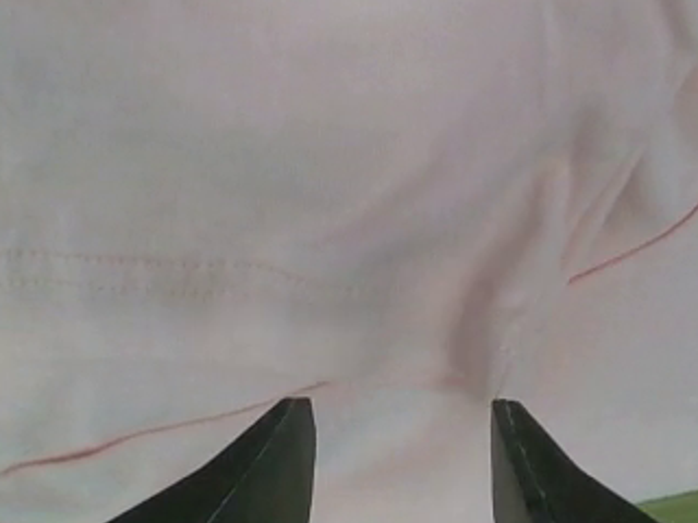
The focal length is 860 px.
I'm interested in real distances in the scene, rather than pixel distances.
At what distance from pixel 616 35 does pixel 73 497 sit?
0.618 ft

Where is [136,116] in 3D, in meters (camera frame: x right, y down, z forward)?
(-0.044, -0.030, 0.188)

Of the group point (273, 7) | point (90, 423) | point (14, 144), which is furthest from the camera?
point (90, 423)

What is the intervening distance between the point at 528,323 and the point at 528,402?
0.080ft

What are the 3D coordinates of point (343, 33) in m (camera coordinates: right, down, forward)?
(-0.001, -0.046, 0.175)

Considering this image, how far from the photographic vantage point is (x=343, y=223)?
19.6 centimetres

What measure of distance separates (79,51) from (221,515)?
0.396 feet

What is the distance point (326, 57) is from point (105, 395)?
10.7cm

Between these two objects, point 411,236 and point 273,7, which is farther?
point 411,236

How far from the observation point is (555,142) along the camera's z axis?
182 mm

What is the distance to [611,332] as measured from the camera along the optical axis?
0.204 meters

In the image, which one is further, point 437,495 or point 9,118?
point 437,495

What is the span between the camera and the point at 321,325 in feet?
0.690

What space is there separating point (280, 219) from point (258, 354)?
0.127 feet

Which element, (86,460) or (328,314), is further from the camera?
(86,460)

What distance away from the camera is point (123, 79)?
184mm

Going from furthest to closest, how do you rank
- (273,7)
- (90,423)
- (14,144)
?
(90,423) → (14,144) → (273,7)

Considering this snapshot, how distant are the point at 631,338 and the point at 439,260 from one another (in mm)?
53

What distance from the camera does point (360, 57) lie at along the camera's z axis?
0.177m

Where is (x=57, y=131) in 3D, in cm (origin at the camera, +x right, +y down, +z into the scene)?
(-6.2, -2.8, 19.2)

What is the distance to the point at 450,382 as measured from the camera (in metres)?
0.216

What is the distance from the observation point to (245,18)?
175 mm

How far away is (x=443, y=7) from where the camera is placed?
6.73 inches
